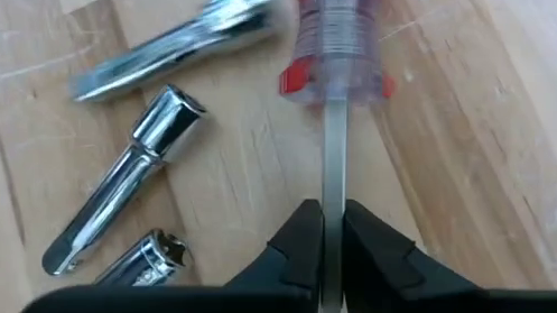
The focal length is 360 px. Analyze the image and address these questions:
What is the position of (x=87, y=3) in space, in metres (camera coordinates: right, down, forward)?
(-0.056, -0.044, 0.108)

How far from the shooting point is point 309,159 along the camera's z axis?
96 millimetres

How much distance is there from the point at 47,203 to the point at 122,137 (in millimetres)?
30

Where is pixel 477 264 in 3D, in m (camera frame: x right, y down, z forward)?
(0.050, 0.027, 0.089)

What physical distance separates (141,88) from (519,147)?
10.2 cm

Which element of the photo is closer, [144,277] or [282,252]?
[282,252]

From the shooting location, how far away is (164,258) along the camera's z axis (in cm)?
9.5

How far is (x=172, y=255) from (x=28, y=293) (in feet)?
0.158

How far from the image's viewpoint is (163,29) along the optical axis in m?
0.104

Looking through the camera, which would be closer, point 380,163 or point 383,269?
point 383,269

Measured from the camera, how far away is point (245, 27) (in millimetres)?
97

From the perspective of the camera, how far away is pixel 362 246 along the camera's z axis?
74 millimetres

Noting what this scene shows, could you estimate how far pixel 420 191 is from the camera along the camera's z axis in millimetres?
92

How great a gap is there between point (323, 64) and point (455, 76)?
36 mm

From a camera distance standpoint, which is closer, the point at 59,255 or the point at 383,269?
the point at 383,269

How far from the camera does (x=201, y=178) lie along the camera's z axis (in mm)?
101

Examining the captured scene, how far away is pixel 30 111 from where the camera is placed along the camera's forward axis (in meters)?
0.110

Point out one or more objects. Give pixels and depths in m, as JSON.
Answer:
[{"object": "flat chrome wrench", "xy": [175, 39], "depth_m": 0.099}]
